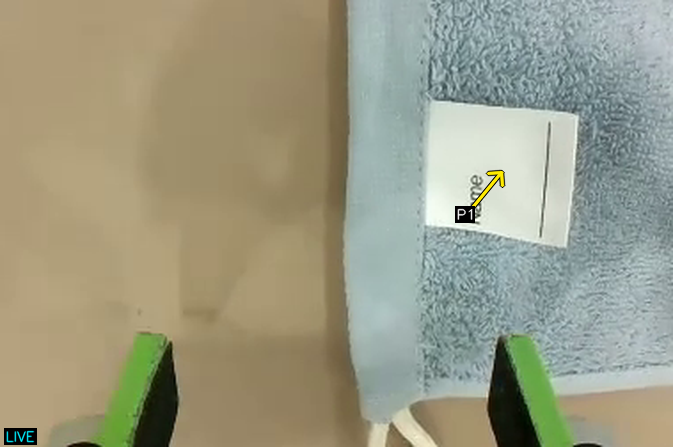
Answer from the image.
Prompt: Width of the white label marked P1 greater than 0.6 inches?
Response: yep

